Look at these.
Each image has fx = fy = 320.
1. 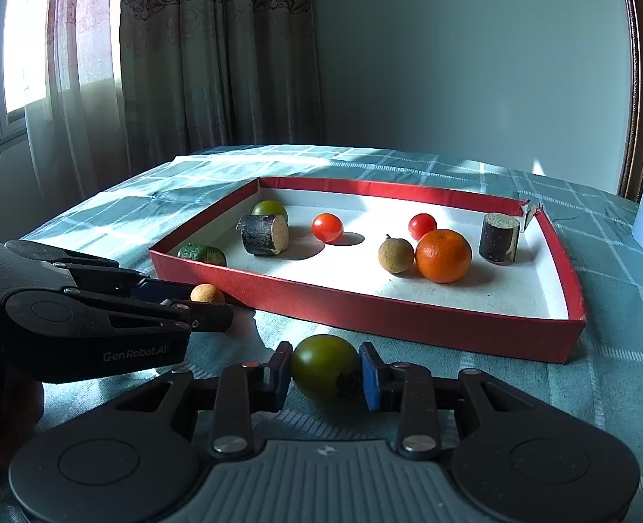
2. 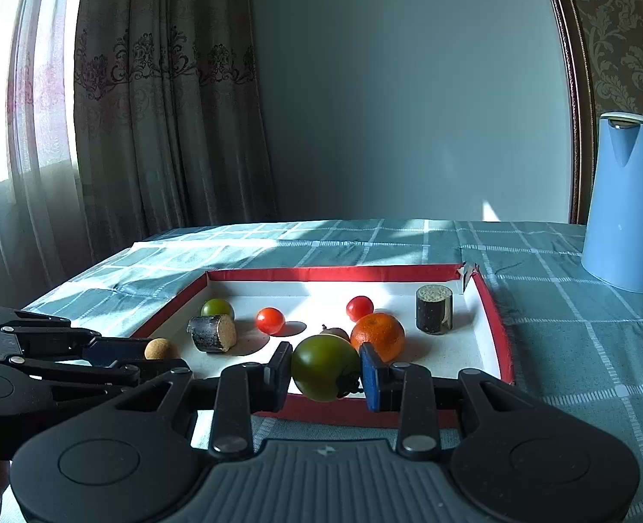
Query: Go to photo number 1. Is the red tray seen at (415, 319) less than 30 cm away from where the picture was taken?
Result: Yes
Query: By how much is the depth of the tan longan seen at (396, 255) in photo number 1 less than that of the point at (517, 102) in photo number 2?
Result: 54.7 cm
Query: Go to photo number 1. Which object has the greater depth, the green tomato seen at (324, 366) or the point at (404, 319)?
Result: The point at (404, 319)
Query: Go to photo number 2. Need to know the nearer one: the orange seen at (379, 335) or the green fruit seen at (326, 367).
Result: The green fruit
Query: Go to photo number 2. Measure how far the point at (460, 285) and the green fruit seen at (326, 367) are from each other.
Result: 25.1 cm
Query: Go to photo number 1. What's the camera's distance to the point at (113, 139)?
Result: 78.8 cm
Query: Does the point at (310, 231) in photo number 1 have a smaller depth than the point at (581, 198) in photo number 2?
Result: Yes
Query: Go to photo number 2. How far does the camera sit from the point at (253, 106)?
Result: 130.4 cm
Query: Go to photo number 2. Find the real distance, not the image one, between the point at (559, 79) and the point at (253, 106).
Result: 121.8 cm
